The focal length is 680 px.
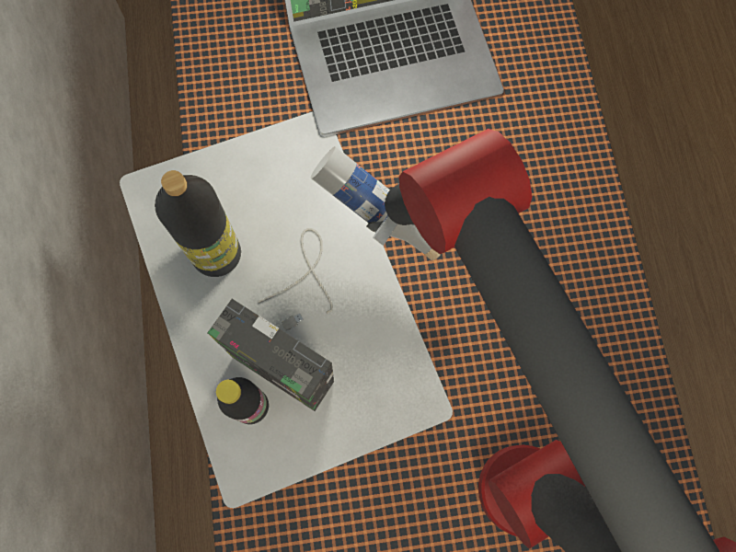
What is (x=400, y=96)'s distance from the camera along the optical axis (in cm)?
126.3

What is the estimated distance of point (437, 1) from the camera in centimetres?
132.2

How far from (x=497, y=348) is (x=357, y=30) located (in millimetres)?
657

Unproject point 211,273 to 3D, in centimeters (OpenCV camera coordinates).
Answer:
(-26.6, -0.4, 114.9)

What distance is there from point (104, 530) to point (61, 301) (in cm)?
53.0

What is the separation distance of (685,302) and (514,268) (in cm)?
167.9

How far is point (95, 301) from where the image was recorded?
65.72 inches

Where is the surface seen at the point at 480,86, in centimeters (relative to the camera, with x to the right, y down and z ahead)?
(21.2, -35.8, 127.5)

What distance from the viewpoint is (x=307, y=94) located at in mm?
1271

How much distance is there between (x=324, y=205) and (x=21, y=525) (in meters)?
0.753

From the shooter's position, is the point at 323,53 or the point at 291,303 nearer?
the point at 291,303

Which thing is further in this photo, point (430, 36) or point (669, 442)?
point (430, 36)

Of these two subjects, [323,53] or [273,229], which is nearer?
[273,229]

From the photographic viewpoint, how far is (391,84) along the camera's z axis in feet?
4.165

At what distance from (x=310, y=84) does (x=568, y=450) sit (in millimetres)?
847

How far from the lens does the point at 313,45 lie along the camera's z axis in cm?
128.6

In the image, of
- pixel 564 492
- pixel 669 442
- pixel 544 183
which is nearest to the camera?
pixel 564 492

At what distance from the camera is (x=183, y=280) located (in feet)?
3.826

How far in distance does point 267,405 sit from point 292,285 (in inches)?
8.21

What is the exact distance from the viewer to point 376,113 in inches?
49.28

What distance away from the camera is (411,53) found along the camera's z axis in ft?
4.224

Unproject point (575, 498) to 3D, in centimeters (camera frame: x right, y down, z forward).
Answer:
(26.0, 27.8, 84.7)

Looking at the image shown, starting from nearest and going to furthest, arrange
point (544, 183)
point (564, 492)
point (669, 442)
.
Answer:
1. point (564, 492)
2. point (669, 442)
3. point (544, 183)
